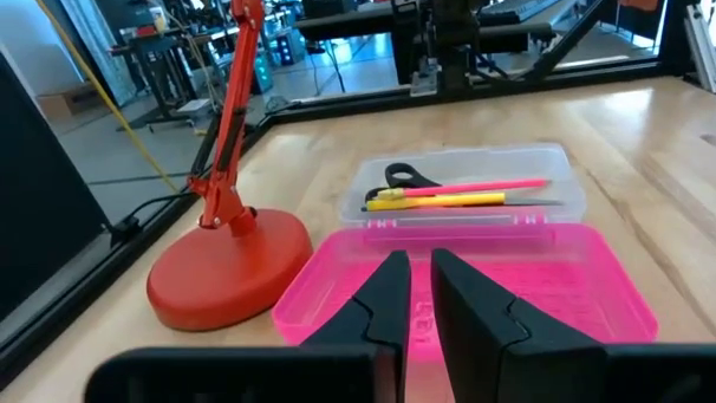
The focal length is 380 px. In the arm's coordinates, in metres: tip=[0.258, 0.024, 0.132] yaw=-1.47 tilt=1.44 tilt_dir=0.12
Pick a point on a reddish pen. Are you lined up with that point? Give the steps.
Reddish pen: pixel (392, 194)
Going straight down, the gripper lands: below the picture
Gap right in the picture ≈ -0.014 m
Gap up in the picture ≈ 0.238 m
Picture right, in the arm's axes = (cos(yaw), sin(yaw)) = (cos(-1.47), sin(-1.47)) = (0.101, -0.995)
Picture up, in the arm's axes = (-sin(yaw), cos(yaw)) = (0.995, 0.101)
Move = gap right · picture right + gap up · picture up = -0.014 · (0.101, -0.995) + 0.238 · (0.995, 0.101) = (0.235, 0.038) m
Goal = tip + move = (0.258, 0.024) + (0.235, 0.038) = (0.493, 0.062) m
Distance to move = √(0.235² + 0.038²) = 0.238 m
Lined up (within 0.02 m)? 0.238 ≥ 0.02, so no
